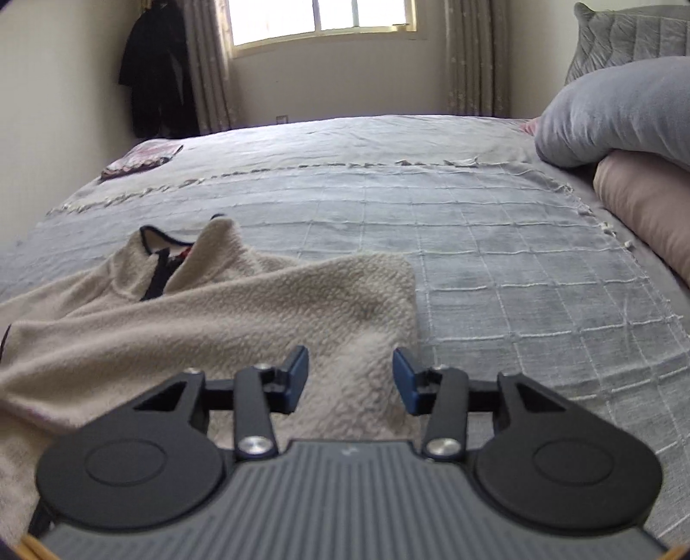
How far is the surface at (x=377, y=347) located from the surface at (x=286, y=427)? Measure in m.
0.074 meters

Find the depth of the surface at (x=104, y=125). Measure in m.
1.430 meters

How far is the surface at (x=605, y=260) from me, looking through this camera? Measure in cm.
31.0 centimeters

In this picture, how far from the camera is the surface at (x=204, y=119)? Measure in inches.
74.7 inches

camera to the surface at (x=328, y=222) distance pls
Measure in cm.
42.9 centimeters

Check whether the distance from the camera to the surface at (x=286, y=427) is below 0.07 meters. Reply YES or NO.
NO

